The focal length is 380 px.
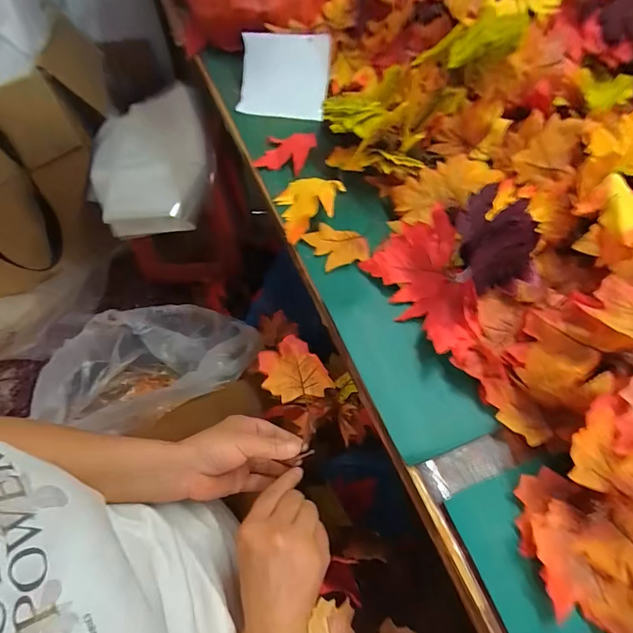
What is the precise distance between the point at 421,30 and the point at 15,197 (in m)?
1.01

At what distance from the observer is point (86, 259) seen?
1.23m

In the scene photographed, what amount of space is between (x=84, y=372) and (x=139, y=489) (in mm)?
437

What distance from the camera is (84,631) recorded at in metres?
0.21

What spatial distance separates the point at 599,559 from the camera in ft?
0.90

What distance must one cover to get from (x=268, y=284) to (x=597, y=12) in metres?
0.88

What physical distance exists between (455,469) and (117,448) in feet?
1.00

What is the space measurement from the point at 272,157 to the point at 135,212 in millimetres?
461

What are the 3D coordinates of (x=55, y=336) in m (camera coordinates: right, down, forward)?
(-0.734, 0.057, 1.062)

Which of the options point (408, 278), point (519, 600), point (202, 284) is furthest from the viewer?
point (202, 284)

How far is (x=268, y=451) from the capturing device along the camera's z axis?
37.3 cm

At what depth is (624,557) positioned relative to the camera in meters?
0.28

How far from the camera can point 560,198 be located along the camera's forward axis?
16.80 inches

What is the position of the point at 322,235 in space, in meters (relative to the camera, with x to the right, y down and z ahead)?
(0.007, -0.099, 0.461)

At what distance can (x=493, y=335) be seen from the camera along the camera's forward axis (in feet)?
1.28

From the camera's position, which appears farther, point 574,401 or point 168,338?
point 168,338

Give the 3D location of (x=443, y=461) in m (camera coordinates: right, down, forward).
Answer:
(0.113, 0.129, 0.336)

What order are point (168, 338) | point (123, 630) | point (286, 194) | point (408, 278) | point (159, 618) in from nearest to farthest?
point (123, 630) < point (159, 618) < point (408, 278) < point (286, 194) < point (168, 338)

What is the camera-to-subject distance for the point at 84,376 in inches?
26.88

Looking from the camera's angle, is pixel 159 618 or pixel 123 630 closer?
pixel 123 630

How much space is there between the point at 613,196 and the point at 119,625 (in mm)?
515

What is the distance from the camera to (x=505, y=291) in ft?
1.33

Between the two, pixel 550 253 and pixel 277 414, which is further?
pixel 277 414
